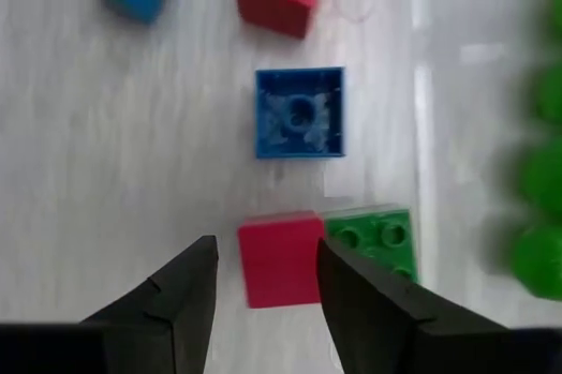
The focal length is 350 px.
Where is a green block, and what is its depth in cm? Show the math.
Location: (546, 251)
Edge pixels: (545, 225), (545, 297)
Apparent size = 297 - 225 = 72 px
True size ~ 2.5 cm
Distance = focal length * true size / apparent size = 350 * 2.5 / 72 = 12.2 cm
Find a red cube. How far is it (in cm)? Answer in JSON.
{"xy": [279, 15], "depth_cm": 13.0}
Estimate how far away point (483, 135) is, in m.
0.139
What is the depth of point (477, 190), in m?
0.141
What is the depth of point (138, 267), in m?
0.161
